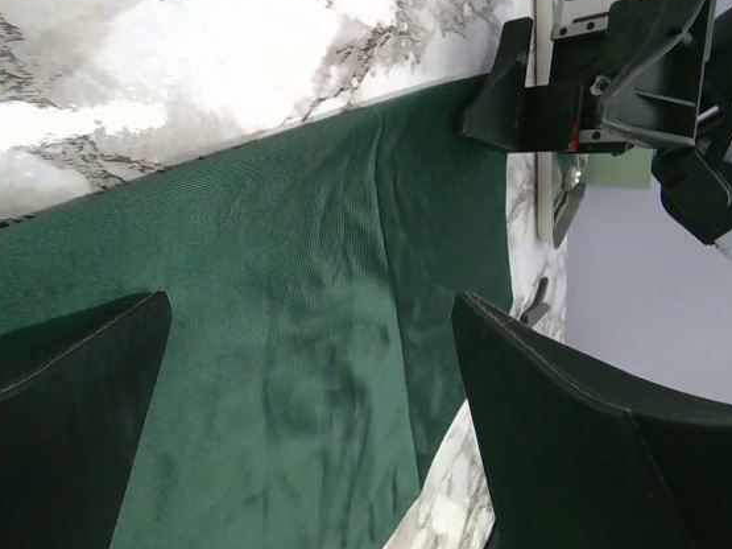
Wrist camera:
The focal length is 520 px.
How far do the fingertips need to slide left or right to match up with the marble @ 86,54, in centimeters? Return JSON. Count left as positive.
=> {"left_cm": 5.5}
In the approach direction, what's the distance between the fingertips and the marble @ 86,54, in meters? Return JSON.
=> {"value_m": 0.038}
